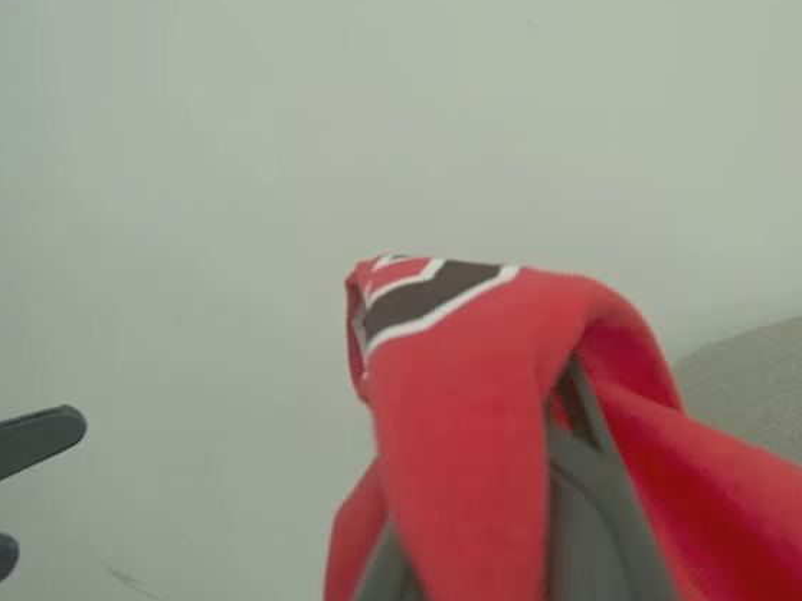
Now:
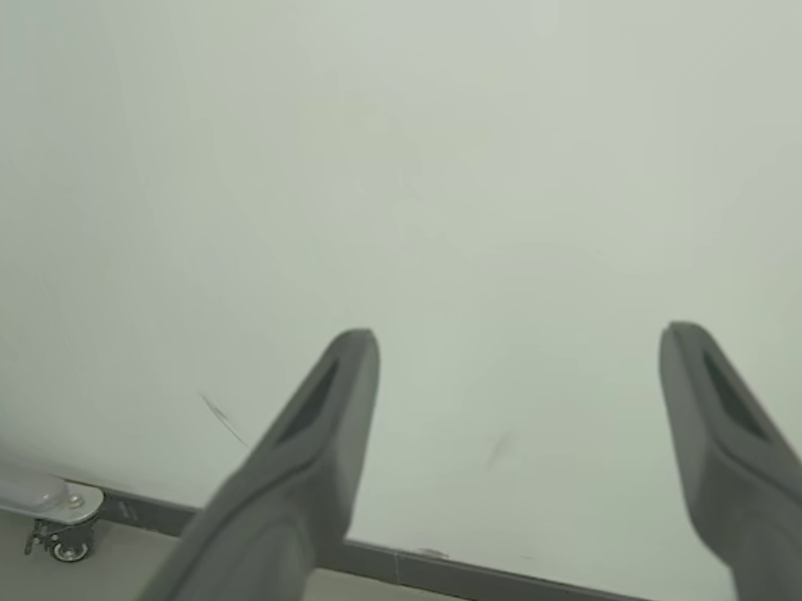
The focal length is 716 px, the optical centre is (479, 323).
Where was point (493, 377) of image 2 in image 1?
[341, 463]
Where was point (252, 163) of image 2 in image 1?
[104, 360]
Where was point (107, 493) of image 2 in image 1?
out of view
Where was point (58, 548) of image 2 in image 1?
out of view
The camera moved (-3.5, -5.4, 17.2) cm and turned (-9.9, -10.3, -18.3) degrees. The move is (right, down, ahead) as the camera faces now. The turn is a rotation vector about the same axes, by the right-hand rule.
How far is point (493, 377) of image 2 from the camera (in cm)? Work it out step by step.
Same point in image 1: (341, 463)
Lens distortion: small
With the camera's turn undone = (341, 463) rotated by (9.9, 10.3, 18.3) degrees = (454, 309)
Shift in y = 309 − 377 = -68 px
Pixels from centre = 309 − 323 = -14 px
Depth = (focal length × move down − pixels from centre × move ahead) / shift = (716 × (-5.4) − (-14) × 17.2) / (-68) = (-3866.4 − (-240.8)) / (-68) = -3625.6 / (-68) = 53.3 cm
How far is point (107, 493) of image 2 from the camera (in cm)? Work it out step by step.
Same point in image 1: out of view, so can't triangulate
Estimated depth ≈ 75.6 cm
